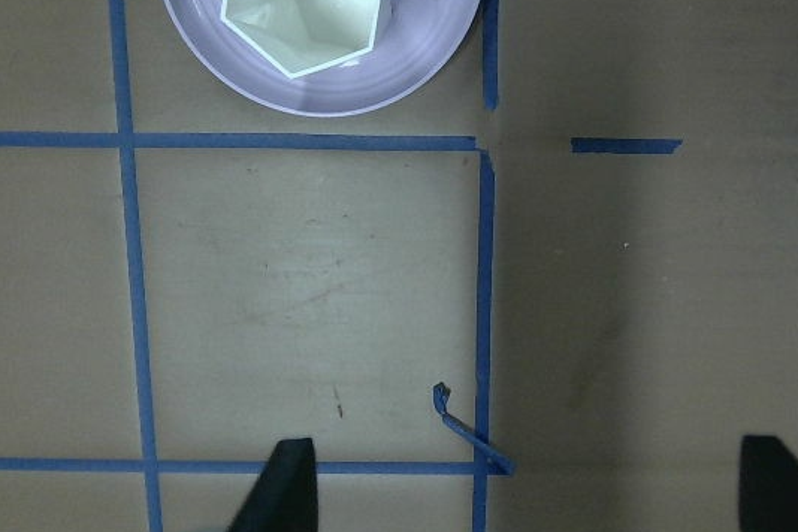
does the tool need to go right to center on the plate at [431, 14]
no
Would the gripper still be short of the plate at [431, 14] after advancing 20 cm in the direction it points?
yes
